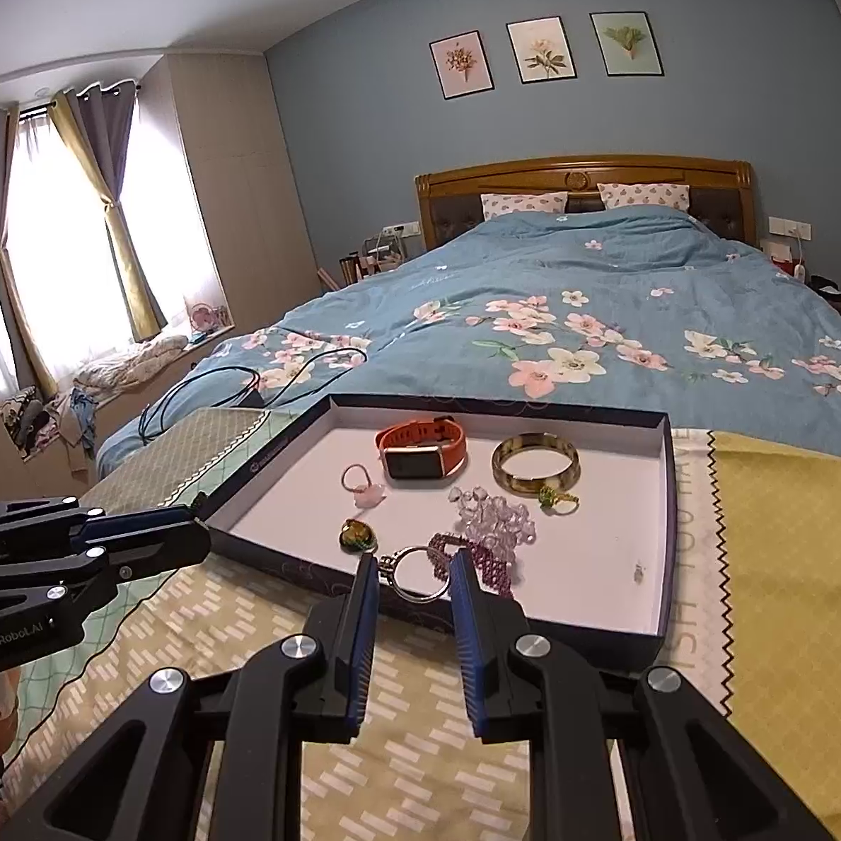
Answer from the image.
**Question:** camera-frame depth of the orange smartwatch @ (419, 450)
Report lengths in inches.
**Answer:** 12.0in.

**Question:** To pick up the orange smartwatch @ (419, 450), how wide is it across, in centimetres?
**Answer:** 6.3cm.

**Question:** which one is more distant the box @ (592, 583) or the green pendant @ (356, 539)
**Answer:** The green pendant.

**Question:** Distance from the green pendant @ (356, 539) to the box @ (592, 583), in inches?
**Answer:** 5.6in.

